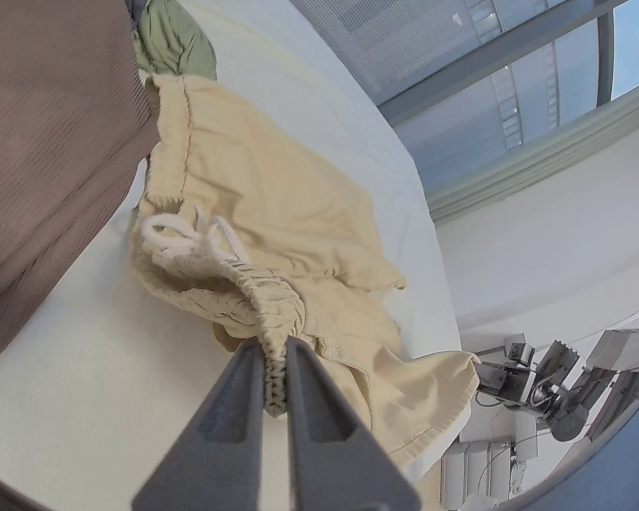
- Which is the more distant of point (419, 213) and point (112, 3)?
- point (419, 213)
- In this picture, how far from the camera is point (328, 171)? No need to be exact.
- 17 inches
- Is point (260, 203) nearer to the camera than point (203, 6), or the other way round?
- point (260, 203)
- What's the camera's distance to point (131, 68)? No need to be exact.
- 5 inches
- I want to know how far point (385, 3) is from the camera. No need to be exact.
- 35 inches
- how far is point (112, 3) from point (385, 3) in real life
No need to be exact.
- 52 inches
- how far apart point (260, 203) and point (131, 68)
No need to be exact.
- 6 inches
